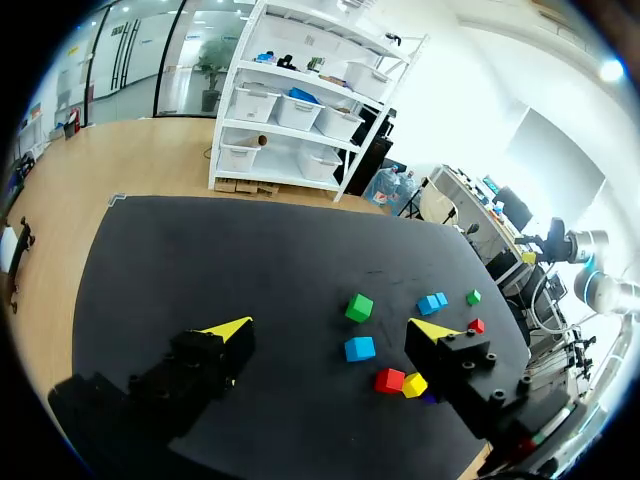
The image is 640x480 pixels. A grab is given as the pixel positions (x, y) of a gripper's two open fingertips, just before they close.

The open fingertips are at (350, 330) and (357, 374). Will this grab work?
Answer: Yes

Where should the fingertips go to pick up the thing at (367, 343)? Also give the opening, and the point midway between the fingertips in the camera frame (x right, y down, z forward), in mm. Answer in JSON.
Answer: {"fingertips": [[353, 375], [357, 329]], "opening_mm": 75, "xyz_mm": [38, 154, 274]}

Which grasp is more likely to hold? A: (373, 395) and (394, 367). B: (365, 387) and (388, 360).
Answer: A

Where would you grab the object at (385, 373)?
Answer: [[380, 404], [388, 361]]

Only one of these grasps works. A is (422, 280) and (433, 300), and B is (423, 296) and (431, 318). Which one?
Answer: B

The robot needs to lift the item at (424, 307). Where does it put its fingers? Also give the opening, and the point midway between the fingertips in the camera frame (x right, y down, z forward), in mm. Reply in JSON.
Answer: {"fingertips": [[425, 295], [435, 316]], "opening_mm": 53, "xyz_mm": [217, 132, 405]}

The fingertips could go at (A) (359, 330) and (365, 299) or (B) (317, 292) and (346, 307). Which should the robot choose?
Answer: A

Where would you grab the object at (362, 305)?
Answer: [[341, 303], [369, 317]]

